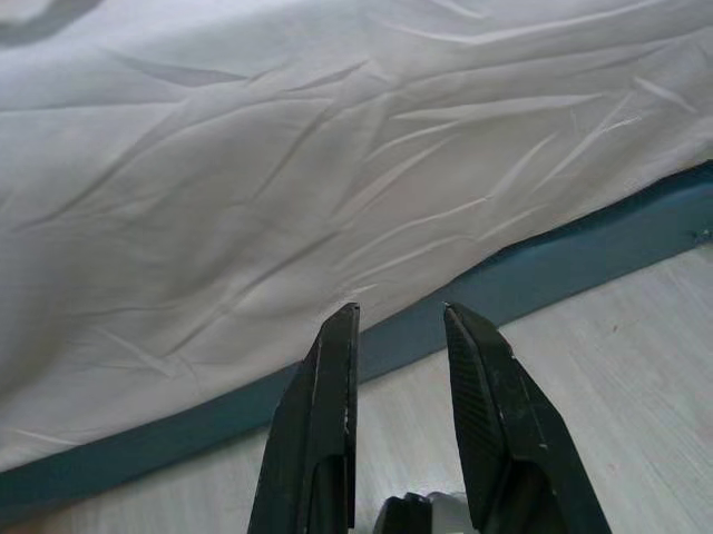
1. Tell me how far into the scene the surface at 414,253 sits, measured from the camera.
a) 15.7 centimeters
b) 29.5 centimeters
b
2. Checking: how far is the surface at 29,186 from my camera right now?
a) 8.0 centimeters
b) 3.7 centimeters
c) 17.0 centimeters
c
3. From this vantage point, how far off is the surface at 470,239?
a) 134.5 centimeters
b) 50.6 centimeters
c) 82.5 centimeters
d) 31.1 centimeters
d
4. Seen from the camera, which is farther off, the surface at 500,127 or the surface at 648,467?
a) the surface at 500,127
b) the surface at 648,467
b
